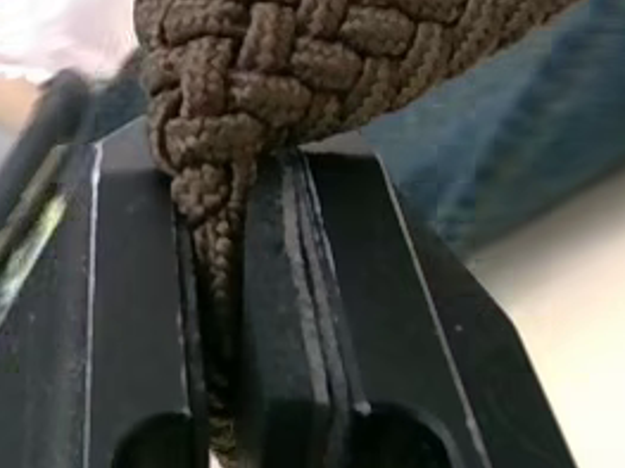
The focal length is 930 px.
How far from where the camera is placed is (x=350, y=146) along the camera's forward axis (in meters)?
0.084

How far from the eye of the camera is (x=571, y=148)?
24.6 centimetres

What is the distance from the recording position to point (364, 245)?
72mm

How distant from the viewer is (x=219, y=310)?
74 millimetres

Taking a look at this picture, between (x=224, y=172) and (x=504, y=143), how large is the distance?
0.190 metres

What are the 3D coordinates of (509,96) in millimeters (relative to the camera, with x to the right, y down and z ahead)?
(51, -37, 248)

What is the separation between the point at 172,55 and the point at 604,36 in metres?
0.173

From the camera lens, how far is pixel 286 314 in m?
0.066

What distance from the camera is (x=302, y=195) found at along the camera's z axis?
0.077 meters

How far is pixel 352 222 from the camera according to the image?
0.243ft

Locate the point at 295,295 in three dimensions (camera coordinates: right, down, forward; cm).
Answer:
(-0.2, 0.4, 6.7)

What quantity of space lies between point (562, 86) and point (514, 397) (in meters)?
0.184

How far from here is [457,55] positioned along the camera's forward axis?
0.081 meters

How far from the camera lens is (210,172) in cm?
7.4

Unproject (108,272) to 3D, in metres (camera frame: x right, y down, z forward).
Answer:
(-0.015, 0.003, 0.065)

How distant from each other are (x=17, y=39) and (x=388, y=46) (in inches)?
32.09
